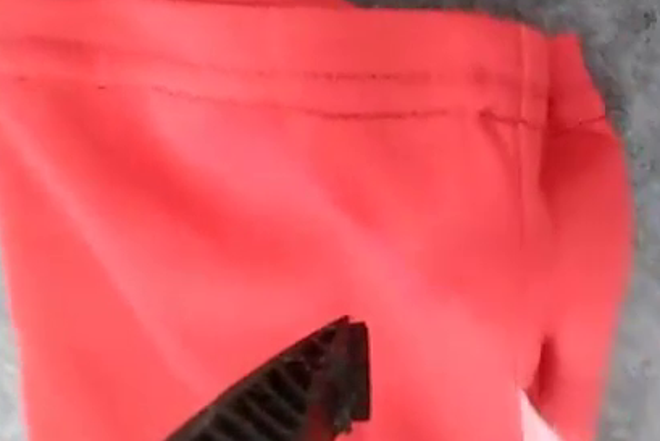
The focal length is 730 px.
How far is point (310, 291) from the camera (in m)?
0.175
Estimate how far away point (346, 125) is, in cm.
16.3
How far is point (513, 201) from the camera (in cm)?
16.3
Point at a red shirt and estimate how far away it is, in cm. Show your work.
Position in the image: (281, 186)
Edge pixels: (1, 251), (609, 349)
Apparent size = √((609 - 1)² + (349 - 251)²) = 616 px
Actual size ≈ 15.0 cm
Distance from the camera = focal length × actual size / apparent size = 730 × 15.0 / 616 = 17.8 cm
